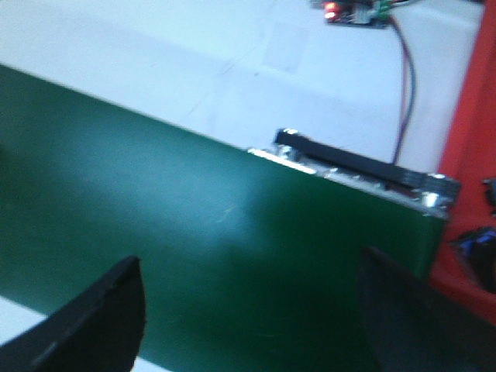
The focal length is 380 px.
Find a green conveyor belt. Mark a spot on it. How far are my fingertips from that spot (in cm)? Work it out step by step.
Where the fingertips would meet: at (255, 281), depth ≈ 11.7 cm
Green conveyor belt: at (246, 242), depth ≈ 23.7 cm
Ahead = object depth - fingertip depth = 23.7 - 11.7 = 12.0 cm
Right of the fingertips ≈ -0.2 cm
Down from the fingertips ≈ 0.9 cm
Total distance = √(ahead² + right² + down²) = √(12.0² + (-0.2)² + 0.9²) = 12.0 cm
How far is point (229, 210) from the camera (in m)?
0.239
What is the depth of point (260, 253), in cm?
23.6
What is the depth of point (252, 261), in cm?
23.6
